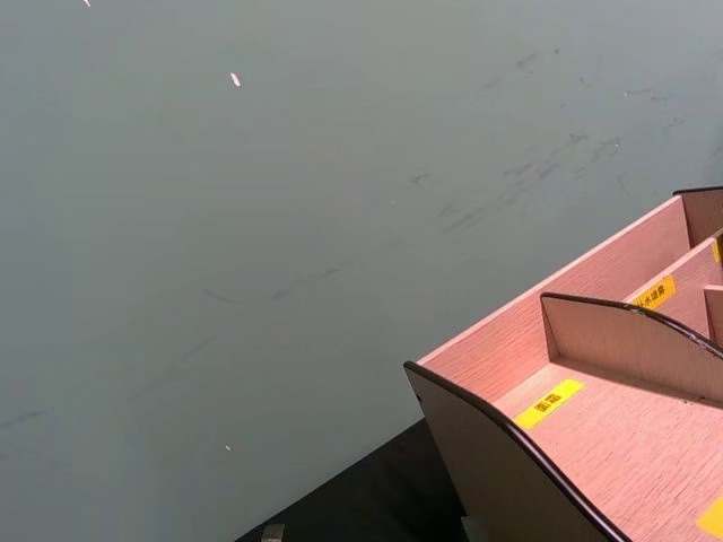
**Which is nearest the camera out of the spot at (403,417) and the spot at (141,67)?**
the spot at (141,67)

**i need the depth for the spot at (60,438)
Roughly is fine.**
roughly 35 cm

**how far is the spot at (209,57) from the spot at (60,438) in real life
Roughly is fine.**
roughly 32 cm

**Is it more than 71 cm from the camera to the spot at (116,400)? Reply YES or NO.**
NO

**How far is the spot at (156,124) from where the picture was taken? Roughly is fine.**
roughly 33 cm

**Checking: how far is the spot at (315,78) from my camera right now? Roughly is fine.**
roughly 36 cm

**Give me the depth of the spot at (209,57). Roughly is fine.**
roughly 33 cm

